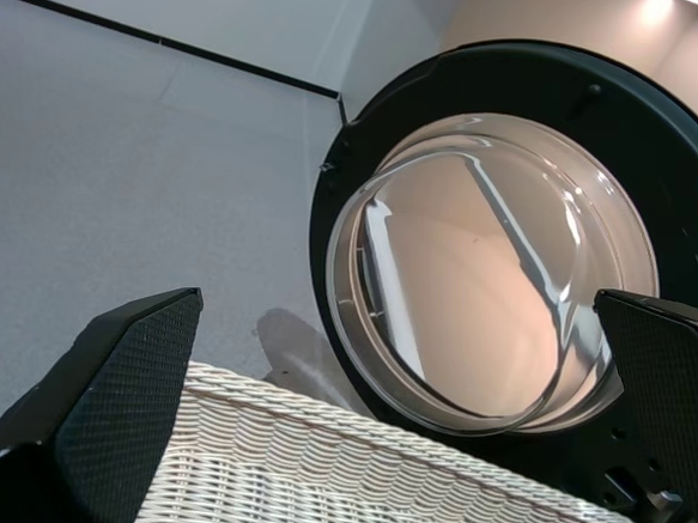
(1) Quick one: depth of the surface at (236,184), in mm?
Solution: 1065
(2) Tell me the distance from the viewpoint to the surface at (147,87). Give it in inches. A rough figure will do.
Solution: 49
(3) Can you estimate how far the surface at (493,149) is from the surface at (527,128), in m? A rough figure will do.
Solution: 0.03
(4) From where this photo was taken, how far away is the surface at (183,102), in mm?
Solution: 1254
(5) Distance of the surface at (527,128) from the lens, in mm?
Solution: 353
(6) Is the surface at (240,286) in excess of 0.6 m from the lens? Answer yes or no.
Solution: Yes
